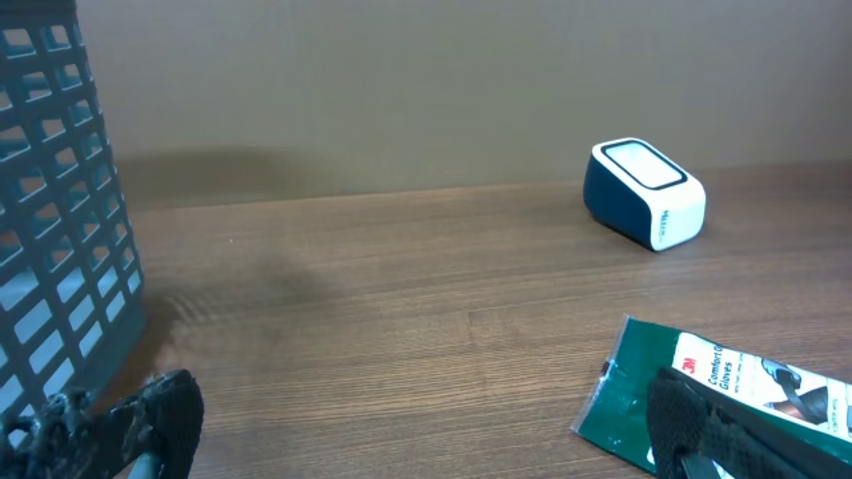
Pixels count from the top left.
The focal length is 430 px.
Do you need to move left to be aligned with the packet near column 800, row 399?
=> No
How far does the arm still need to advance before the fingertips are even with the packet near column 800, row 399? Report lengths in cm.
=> 13.1 cm
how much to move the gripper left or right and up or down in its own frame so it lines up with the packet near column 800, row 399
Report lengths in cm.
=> Right: 23.9 cm, then down: 14.0 cm
